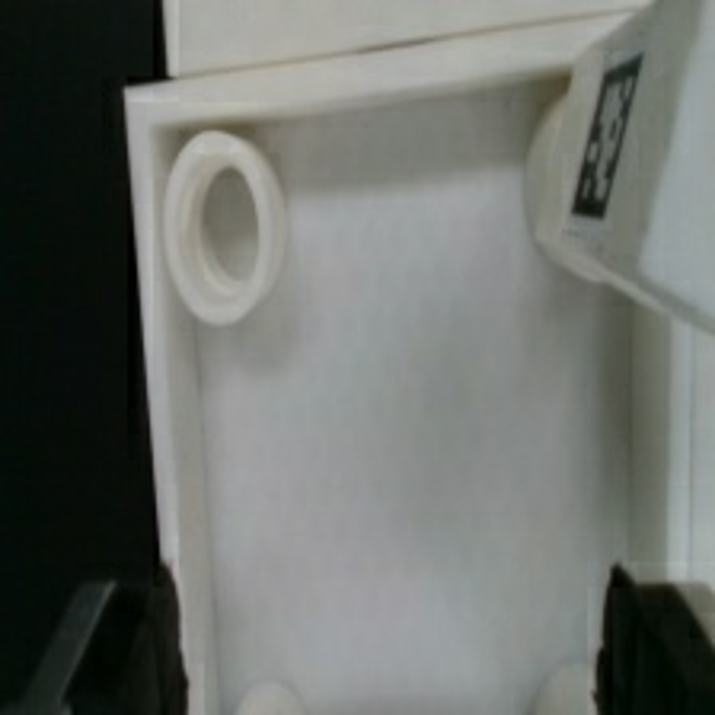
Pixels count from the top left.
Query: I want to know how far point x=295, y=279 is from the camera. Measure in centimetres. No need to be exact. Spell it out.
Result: Eighteen centimetres.
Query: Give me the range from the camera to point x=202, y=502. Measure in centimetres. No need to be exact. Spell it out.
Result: Eighteen centimetres.
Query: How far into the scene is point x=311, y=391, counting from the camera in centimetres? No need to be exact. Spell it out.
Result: Eighteen centimetres.
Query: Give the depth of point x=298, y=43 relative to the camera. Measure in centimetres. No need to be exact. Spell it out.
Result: Seventeen centimetres.
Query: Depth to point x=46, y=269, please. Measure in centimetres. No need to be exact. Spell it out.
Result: Nineteen centimetres.
